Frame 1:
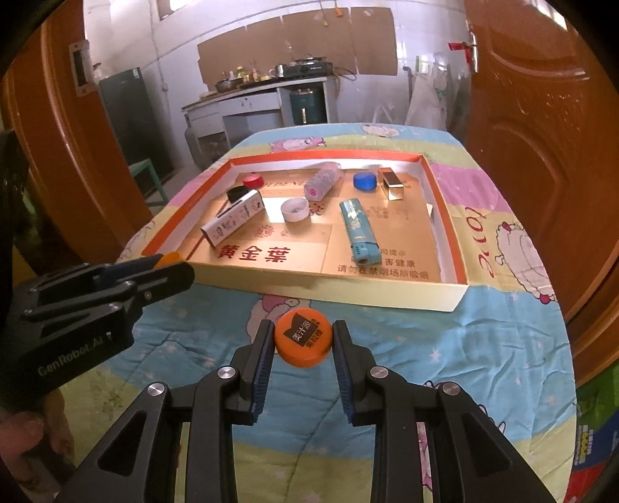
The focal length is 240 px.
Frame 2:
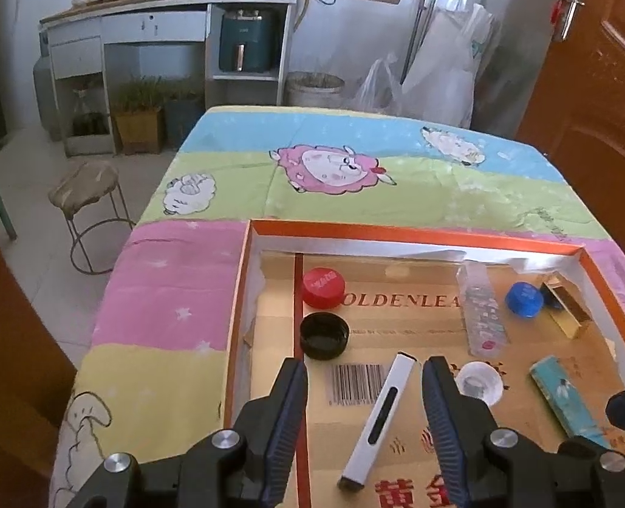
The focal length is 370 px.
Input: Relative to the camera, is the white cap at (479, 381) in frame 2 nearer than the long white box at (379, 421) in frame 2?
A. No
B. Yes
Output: A.
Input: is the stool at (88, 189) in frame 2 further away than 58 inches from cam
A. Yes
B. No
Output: B.
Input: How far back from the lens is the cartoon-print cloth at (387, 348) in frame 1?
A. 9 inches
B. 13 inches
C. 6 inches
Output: C.
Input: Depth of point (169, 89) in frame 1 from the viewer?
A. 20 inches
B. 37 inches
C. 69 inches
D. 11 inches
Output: C.
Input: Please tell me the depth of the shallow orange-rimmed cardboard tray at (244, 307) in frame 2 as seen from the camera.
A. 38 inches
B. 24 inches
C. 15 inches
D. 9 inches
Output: D.
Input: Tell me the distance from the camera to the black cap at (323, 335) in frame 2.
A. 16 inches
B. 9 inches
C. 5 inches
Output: B.
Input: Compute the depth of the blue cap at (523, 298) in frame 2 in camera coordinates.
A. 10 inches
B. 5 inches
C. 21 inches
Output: A.
